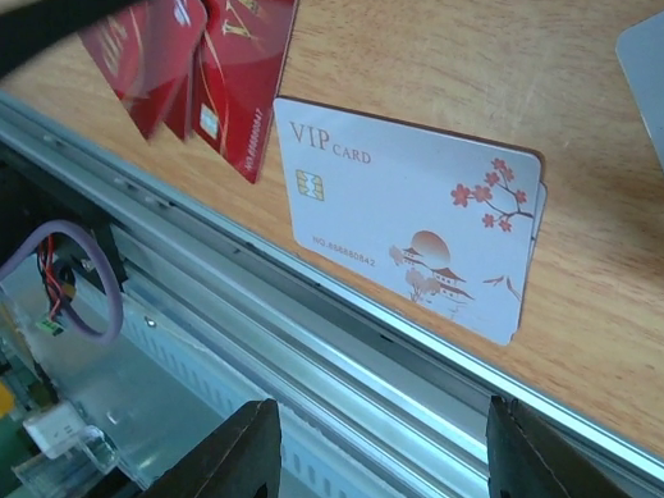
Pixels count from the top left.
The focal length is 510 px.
If the image were rotated 180 degrees in its own plane, which side of the red credit card at column 183, row 114 would the white card at column 422, row 210 be on, right or left?
(A) left
(B) right
A
Nudge the red credit card at column 183, row 114 a little leftward in the picture: are the white card at column 422, row 210 and the red credit card at column 183, row 114 then further apart or closer together?
(A) further apart
(B) closer together
A
Trimming the image from the top edge downward, which of the white card at column 422, row 210 or the red credit card at column 183, row 114 stays visible longer?
(A) the red credit card
(B) the white card
B
